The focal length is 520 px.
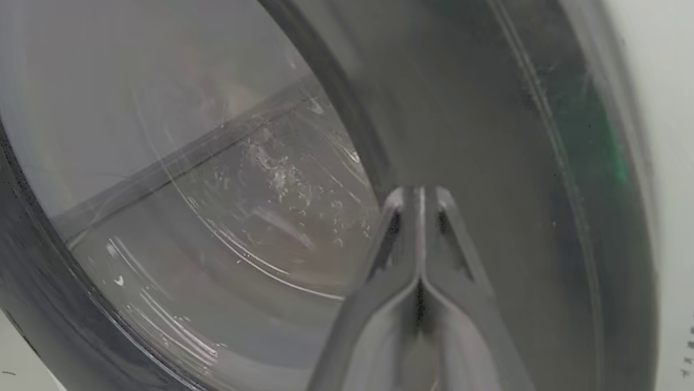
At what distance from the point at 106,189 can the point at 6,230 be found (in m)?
0.079

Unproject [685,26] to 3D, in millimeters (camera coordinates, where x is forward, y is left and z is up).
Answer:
(110, -78, 39)

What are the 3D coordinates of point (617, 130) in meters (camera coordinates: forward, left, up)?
(0.104, -0.057, 0.013)

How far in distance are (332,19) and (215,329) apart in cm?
27.0

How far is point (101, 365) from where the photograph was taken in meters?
0.368

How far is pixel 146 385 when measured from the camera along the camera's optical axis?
1.182ft

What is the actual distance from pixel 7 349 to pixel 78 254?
2.249ft

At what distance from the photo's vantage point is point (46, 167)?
1.098 ft

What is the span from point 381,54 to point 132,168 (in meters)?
0.246

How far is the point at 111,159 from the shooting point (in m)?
0.320

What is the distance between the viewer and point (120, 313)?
0.365 m

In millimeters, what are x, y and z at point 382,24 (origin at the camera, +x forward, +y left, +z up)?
(113, -8, 38)

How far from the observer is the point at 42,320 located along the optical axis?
373 millimetres

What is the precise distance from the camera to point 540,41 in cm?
9.9

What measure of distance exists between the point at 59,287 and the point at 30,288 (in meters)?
0.019

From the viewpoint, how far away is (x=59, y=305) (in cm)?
36.7

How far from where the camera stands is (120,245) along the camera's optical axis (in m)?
0.352
